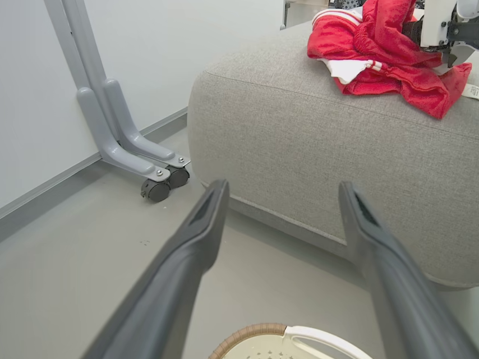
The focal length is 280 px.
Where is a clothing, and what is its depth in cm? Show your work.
Position in the image: (363, 38)
Opposite edges: (313, 24), (470, 66)
Apparent size = √((470 − 313)² + (66 − 24)²) = 163 px
Actual size ≈ 22.6 cm
Distance = focal length × actual size ÷ apparent size = 280 × 22.6 ÷ 163 = 38.8 cm
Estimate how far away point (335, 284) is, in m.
0.518
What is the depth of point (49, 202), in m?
0.632
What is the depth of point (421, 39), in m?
0.312
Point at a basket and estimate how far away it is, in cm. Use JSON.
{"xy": [264, 356], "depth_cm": 31.9}
